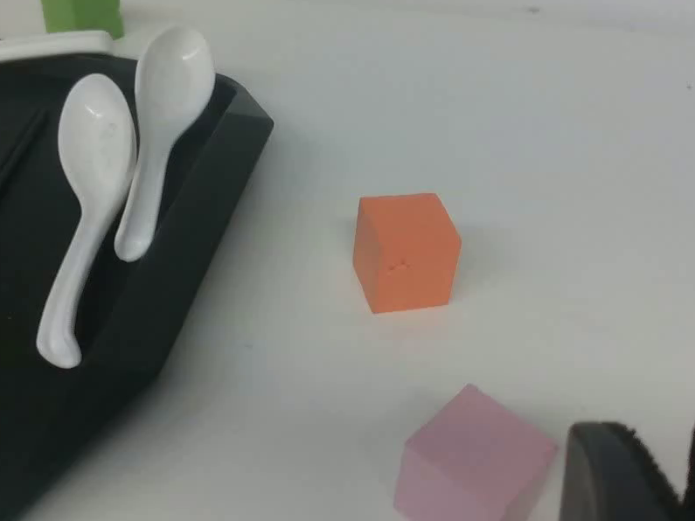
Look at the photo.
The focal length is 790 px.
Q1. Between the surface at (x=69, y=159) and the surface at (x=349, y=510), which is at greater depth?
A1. the surface at (x=69, y=159)

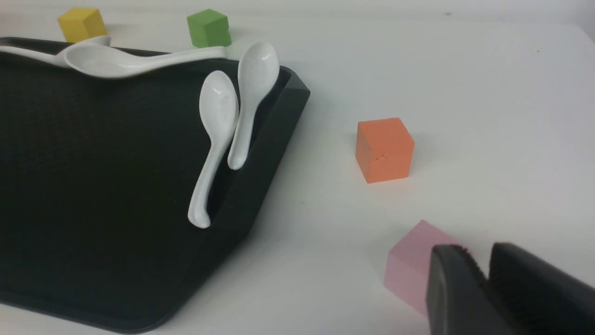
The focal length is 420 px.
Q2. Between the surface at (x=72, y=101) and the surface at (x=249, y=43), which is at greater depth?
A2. the surface at (x=249, y=43)

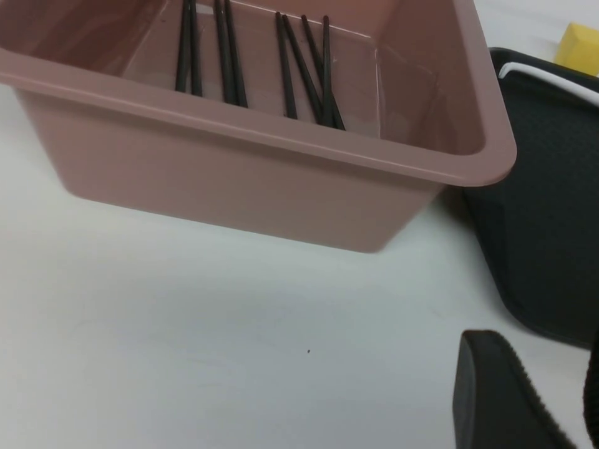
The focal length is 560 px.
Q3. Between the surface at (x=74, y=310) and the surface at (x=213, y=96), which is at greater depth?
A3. the surface at (x=213, y=96)

